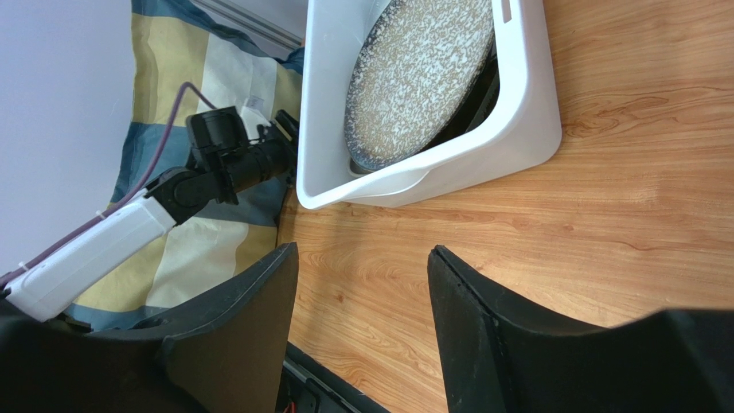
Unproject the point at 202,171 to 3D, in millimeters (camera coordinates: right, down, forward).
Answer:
(-208, -44, 480)

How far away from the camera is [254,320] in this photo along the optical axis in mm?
91

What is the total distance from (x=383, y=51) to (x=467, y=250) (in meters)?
0.292

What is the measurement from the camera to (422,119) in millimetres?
404

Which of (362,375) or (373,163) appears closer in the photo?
(373,163)

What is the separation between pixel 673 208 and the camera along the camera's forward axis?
0.972 feet

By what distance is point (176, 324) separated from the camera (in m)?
0.066

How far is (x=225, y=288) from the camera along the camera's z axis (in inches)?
3.76

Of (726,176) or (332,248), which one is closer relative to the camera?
(726,176)

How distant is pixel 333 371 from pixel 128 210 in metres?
0.382

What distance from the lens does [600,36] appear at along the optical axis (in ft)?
1.205

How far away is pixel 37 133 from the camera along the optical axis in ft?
2.194

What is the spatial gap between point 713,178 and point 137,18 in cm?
83.6

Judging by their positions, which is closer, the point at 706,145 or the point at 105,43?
the point at 706,145

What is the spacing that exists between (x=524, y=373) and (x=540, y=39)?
1.246 feet

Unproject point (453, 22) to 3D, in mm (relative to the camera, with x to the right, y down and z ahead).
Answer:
(99, -198, 400)

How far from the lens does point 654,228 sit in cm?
30.4

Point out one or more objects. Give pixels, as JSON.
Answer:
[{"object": "bin", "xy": [534, 112]}]
